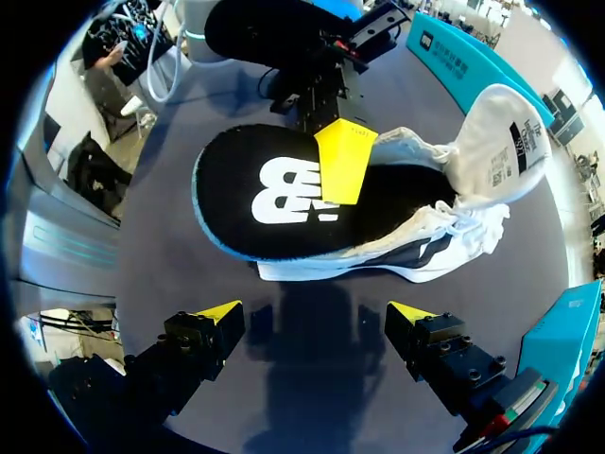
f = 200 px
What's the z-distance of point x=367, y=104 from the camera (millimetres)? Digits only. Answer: 256
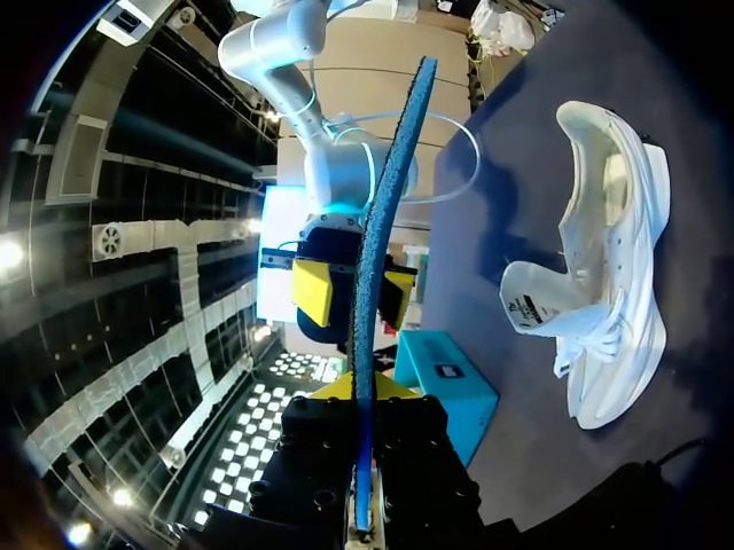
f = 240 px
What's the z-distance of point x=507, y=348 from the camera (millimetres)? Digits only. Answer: 364
